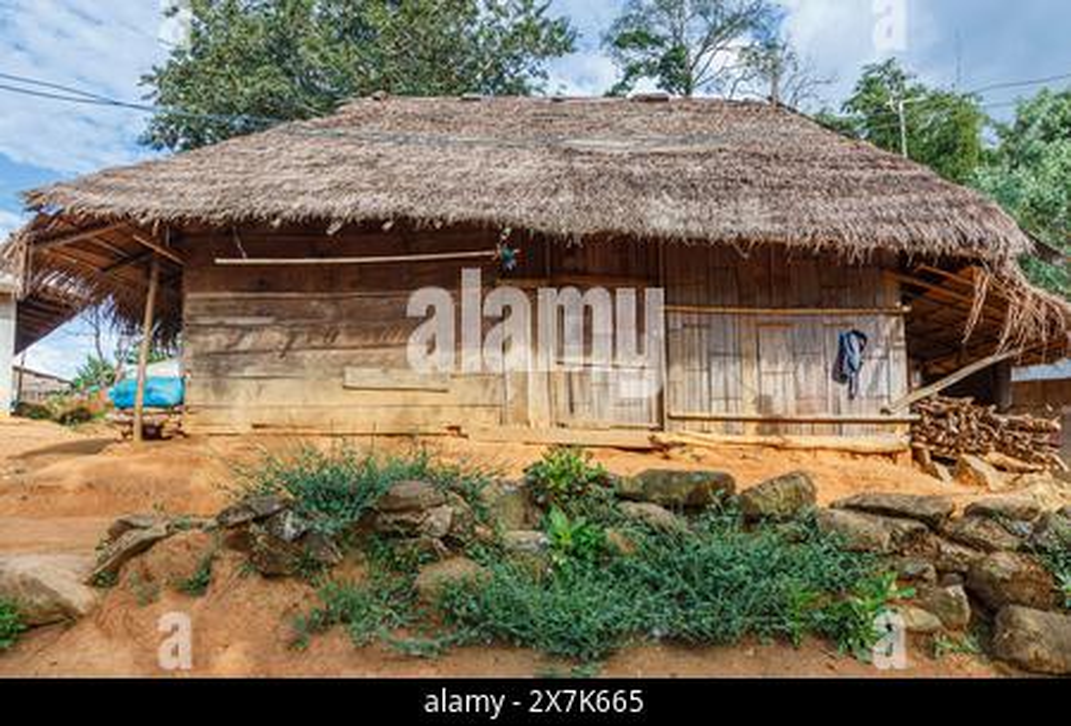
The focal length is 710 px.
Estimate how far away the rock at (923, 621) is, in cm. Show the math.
Edge pixels: (897, 608), (943, 628)
Real span ≈ 26.8 cm
Span in the image = √((943 - 897)² + (628 - 608)²) = 50 px
Depth = focal length · real span / span in the image = 710 · 26.8 / 50 = 380.6 cm
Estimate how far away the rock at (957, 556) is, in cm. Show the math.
Edge pixels: (935, 540), (984, 555)
Real span ≈ 30.1 cm
Span in the image = √((984 - 935)² + (555 - 540)²) = 51 px
Depth = focal length · real span / span in the image = 710 · 30.1 / 51 = 419.0 cm
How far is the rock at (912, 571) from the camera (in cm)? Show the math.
Edge pixels: (893, 568), (936, 571)
Real span ≈ 24.8 cm
Span in the image = √((936 - 893)² + (571 - 568)²) = 43 px
Depth = focal length · real span / span in the image = 710 · 24.8 / 43 = 409.5 cm
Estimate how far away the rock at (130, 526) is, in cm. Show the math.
Edge pixels: (103, 540), (164, 517)
Real span ≈ 43.1 cm
Span in the image = √((164 - 103)² + (540 - 517)²) = 65 px
Depth = focal length · real span / span in the image = 710 · 43.1 / 65 = 470.8 cm
